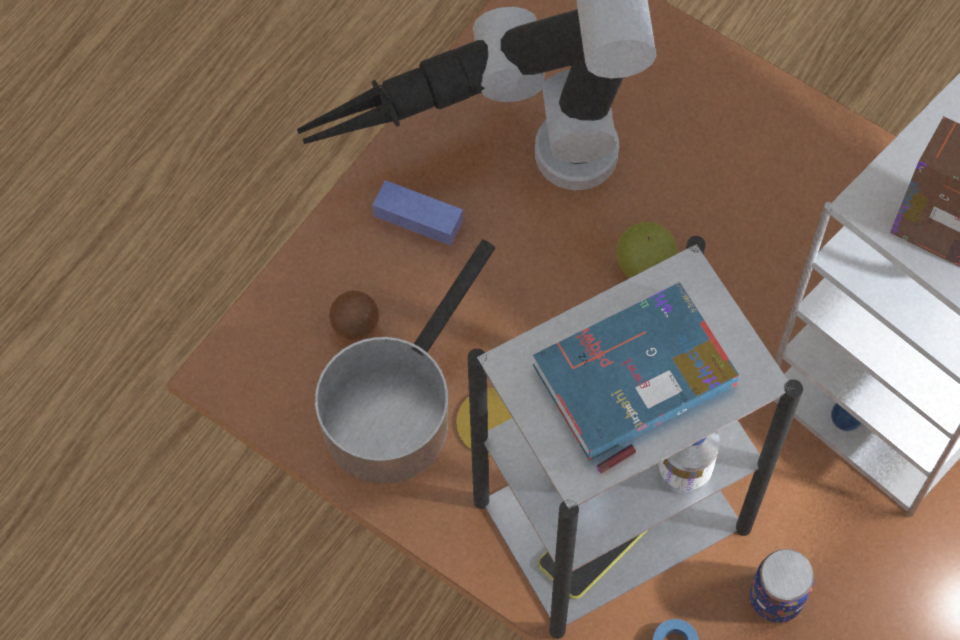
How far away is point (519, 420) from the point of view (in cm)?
206.5

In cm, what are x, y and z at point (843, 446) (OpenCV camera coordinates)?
(47.4, 16.5, 253.9)

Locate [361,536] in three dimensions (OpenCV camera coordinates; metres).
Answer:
(-0.197, 0.360, 3.241)

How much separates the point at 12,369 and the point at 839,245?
168.6 centimetres

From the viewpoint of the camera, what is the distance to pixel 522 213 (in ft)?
8.862

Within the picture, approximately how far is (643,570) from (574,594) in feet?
0.313

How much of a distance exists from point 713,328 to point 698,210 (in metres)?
0.618

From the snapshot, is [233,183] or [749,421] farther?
[233,183]

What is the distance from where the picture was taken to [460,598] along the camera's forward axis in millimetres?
3196

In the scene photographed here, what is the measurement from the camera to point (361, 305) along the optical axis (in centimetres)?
257.5

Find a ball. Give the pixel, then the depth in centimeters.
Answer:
[354,315], 257.0 centimeters

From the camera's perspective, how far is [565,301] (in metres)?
2.645

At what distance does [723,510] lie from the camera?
2.514m

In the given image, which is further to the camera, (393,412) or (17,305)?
(17,305)

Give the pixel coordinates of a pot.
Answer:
(391, 396)

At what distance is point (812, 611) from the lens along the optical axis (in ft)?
8.084

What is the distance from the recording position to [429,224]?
104.66 inches

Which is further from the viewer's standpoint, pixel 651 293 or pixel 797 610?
pixel 797 610

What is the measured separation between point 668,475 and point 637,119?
69.3 centimetres
